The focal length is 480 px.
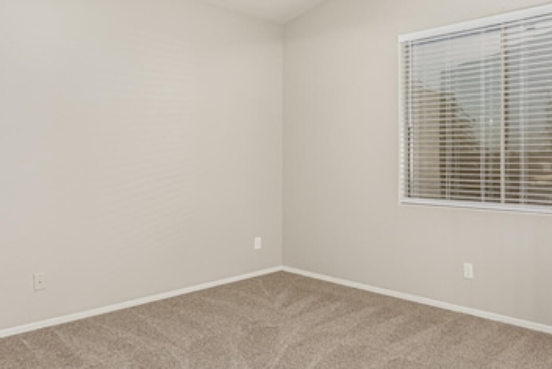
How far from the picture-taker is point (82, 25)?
3.73 m

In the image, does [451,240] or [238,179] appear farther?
[238,179]

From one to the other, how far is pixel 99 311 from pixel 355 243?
2.17 m

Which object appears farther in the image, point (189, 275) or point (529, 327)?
point (189, 275)

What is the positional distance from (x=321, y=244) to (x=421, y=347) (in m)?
1.87

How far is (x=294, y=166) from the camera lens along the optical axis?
498cm

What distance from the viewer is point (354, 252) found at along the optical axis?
4.45m

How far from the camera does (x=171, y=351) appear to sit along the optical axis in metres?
3.14

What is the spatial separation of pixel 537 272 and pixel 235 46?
329cm

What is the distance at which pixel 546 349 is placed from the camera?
2.87 meters

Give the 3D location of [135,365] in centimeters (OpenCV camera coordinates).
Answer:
(-78, 103, 295)

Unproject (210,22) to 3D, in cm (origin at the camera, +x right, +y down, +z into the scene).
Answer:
(-59, -150, 448)

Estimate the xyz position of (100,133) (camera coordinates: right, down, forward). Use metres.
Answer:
(-1.31, -0.40, 3.86)

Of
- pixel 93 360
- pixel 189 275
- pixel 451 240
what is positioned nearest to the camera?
pixel 93 360

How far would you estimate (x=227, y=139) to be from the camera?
184 inches

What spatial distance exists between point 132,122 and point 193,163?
663 mm

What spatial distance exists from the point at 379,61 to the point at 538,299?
228 centimetres

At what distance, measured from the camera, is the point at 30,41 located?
3503mm

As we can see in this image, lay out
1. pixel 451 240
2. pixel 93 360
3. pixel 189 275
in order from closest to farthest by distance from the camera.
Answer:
1. pixel 93 360
2. pixel 451 240
3. pixel 189 275

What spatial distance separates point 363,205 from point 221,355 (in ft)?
6.30

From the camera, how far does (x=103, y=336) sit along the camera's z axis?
3439mm

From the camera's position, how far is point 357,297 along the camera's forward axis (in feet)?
13.4
